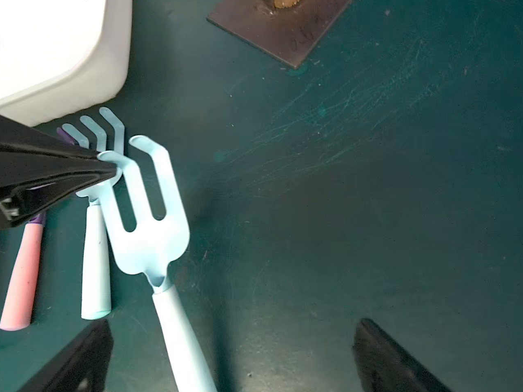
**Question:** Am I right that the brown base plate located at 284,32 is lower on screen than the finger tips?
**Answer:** no

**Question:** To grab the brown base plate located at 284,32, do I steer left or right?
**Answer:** right

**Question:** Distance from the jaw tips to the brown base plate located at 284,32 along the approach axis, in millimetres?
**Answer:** about 284 millimetres

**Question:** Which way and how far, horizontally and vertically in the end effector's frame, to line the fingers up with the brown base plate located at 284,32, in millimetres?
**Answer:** right 64 millimetres, then up 96 millimetres

